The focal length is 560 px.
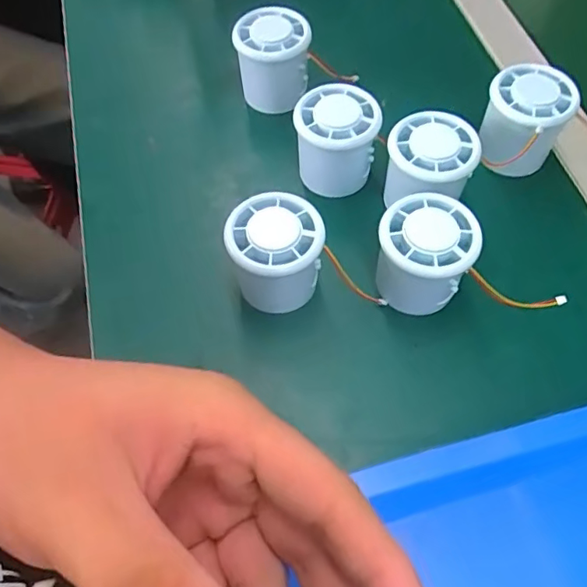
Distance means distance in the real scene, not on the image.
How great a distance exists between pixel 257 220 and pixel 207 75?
216 millimetres

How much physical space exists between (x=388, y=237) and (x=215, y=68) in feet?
0.851

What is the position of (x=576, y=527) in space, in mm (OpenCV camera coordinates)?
(150, 124, 297)

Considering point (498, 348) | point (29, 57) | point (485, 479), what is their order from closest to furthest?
point (485, 479)
point (498, 348)
point (29, 57)

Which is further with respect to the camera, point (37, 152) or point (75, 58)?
point (37, 152)

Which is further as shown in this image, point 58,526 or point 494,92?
point 494,92

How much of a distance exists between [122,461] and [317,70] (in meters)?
0.373

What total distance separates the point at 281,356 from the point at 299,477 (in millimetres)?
194

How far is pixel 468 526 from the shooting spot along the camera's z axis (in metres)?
0.294

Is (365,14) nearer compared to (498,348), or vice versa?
(498,348)

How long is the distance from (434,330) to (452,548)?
0.413 ft

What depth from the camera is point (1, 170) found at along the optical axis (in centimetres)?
119.9

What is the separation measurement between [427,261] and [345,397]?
0.310 feet

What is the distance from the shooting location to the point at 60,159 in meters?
0.895

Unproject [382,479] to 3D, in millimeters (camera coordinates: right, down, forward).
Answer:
(44, 92, 277)

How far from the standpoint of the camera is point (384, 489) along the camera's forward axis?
10.85 inches

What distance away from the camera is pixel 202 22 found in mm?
519

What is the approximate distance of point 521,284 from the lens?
36.0 centimetres

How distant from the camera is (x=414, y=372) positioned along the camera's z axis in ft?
1.121

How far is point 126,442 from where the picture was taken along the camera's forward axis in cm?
15.7

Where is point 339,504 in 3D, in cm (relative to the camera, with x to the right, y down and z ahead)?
(1.3, 6.0, 16.0)

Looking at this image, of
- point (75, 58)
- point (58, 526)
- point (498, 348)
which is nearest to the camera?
point (58, 526)

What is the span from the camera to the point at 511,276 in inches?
14.21
